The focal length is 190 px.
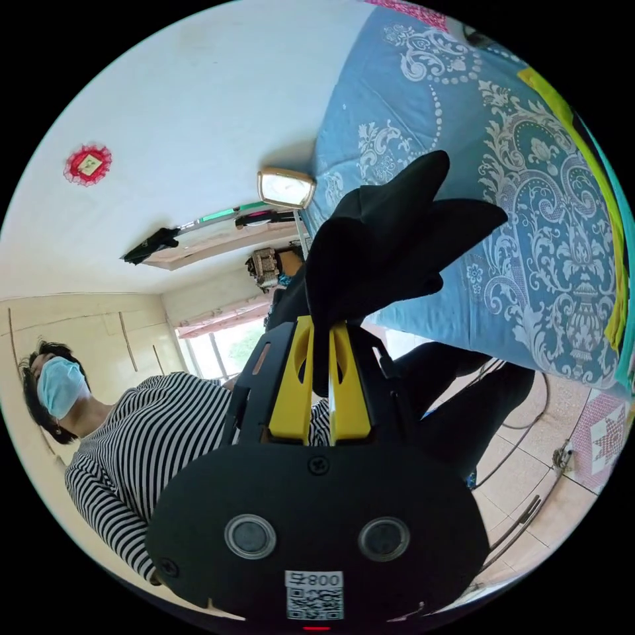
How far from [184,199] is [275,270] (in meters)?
2.280

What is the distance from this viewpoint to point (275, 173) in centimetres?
113.4

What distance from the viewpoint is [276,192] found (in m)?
1.453

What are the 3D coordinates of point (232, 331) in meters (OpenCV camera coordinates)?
(-2.344, 0.226, 4.642)

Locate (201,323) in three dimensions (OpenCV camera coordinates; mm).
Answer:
(-3095, 31, 4271)

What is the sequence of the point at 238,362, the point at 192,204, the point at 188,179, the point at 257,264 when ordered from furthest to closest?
the point at 238,362, the point at 257,264, the point at 192,204, the point at 188,179

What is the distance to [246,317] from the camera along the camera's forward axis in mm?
4405

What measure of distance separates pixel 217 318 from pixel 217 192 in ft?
11.939

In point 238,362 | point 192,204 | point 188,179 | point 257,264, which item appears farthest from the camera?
point 238,362

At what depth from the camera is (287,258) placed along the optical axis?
3584mm

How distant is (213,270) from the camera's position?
12.704 feet

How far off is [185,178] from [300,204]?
1.077 meters

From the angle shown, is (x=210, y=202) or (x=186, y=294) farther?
(x=186, y=294)

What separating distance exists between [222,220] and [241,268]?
274.6 centimetres

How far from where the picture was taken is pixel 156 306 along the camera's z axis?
3.661 metres

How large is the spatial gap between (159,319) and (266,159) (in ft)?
15.465

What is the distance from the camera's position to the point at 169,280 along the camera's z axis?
3301mm

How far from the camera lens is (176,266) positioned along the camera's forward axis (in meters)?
2.754

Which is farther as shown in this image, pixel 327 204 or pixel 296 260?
pixel 296 260

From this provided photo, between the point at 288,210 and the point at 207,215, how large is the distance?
35.44 inches

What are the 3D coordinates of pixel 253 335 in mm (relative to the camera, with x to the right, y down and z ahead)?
(-1773, 330, 4754)

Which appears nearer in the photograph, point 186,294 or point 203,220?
point 203,220

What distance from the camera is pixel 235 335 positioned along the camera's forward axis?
467.9 centimetres
